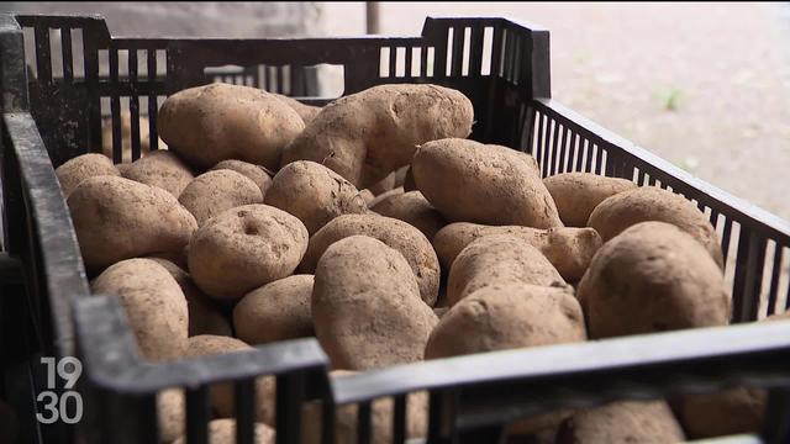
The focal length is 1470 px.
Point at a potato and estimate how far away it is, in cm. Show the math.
Location: (380, 128)
Opposite edges: (282, 160), (469, 104)
Size in pixels = sqrt((469 - 282)^2 + (160 - 104)^2) = 195 px
Physical size: about 13.0 cm
Distance from the camera = focal length * physical size / size in pixels = 1470 * 13.0 / 195 = 98.0 cm
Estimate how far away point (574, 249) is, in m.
0.84
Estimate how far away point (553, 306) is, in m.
0.70
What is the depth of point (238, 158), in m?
1.01
